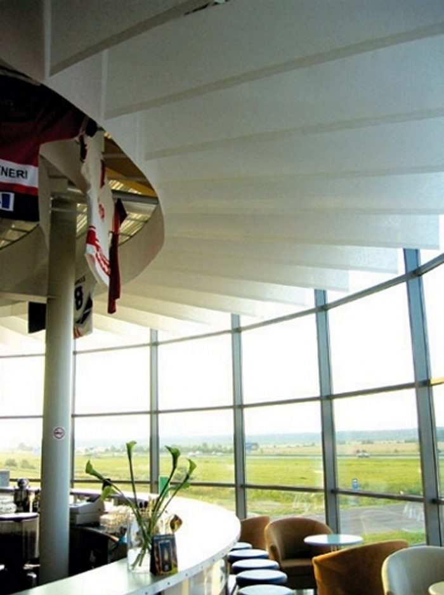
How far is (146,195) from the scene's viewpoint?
256 inches

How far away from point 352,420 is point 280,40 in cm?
571

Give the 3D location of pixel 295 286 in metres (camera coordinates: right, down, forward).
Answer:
(0.89, -0.13, 7.75)

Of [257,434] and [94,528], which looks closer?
[94,528]

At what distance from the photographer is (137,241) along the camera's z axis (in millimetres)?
6906

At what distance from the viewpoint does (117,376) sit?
38.5 ft

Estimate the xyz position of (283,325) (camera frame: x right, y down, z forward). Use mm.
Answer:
(906, 409, 9531)

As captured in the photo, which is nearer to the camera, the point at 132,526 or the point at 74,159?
the point at 132,526

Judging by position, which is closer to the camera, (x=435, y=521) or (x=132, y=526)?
(x=132, y=526)

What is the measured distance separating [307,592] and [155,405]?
4.61 m

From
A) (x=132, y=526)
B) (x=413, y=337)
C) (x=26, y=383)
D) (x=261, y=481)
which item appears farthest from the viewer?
(x=26, y=383)

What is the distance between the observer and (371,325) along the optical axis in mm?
7863

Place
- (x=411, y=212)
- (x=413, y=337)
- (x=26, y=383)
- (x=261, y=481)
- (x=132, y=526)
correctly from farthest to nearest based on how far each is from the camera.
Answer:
(x=26, y=383), (x=261, y=481), (x=413, y=337), (x=411, y=212), (x=132, y=526)

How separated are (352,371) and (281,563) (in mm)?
2533

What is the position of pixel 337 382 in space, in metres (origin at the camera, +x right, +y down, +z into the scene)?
(1.50, 1.10, 8.38)

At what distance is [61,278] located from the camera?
6.37m

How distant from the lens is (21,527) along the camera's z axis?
6.15 metres

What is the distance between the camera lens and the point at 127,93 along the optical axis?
150 inches

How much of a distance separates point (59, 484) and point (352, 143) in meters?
3.89

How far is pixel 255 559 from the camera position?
5.89 metres

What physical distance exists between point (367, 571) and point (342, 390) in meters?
3.00

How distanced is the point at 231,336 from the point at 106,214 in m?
5.77

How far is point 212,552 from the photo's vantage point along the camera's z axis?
346cm
